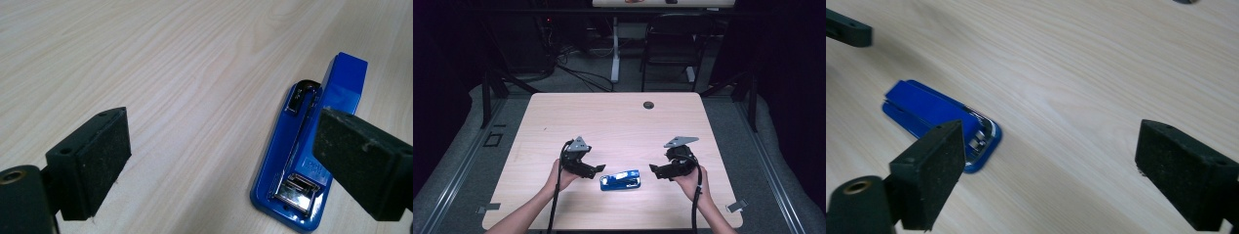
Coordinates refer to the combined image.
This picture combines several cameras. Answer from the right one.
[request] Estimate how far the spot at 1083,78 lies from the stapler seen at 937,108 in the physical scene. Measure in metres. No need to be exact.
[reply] Approx. 0.16 meters
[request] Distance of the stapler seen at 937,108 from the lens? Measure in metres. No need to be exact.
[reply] Approx. 0.20 meters
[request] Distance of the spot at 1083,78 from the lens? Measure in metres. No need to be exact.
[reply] Approx. 0.25 meters
